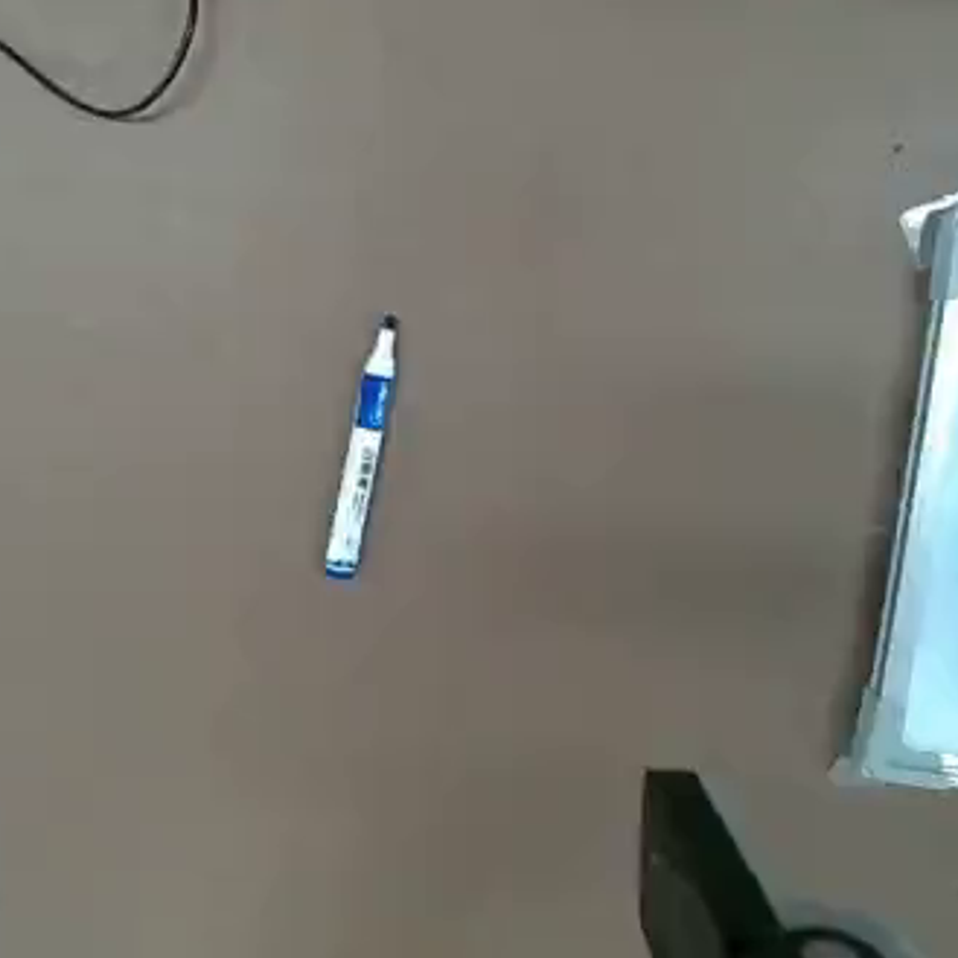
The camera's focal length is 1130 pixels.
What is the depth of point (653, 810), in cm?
13.1
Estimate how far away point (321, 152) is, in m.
0.567
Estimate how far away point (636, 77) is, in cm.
55.7
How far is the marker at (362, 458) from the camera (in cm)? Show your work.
Physical size ~ 13.4 cm
Edges: (339, 576), (390, 319)
Size in pixels = sqrt((390 - 339)**2 + (576 - 319)**2) = 262 px
Depth = focal length * physical size / size in pixels = 1130 * 13.4 / 262 = 57.8 cm
